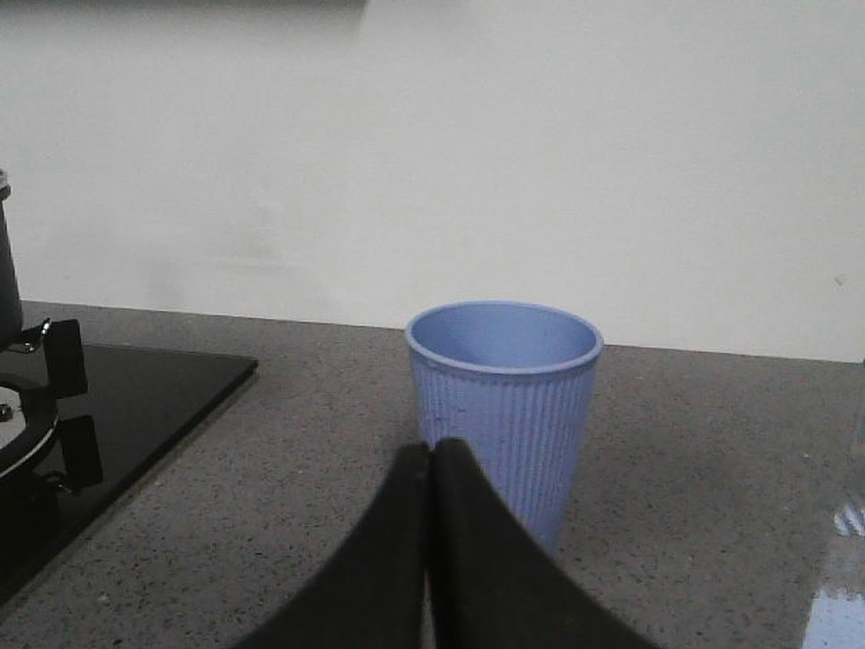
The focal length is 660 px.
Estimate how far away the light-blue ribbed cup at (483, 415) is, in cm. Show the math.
Actual span ≈ 6.7 cm
Endpoints: (418, 401), (582, 437)
Apparent span = √((582 - 418)² + (437 - 401)²) = 168 px
Distance from the camera = focal length · actual span / apparent span = 660 · 6.7 / 168 = 26.3 cm
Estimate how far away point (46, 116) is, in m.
0.579
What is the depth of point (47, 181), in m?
0.597
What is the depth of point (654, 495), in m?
0.354
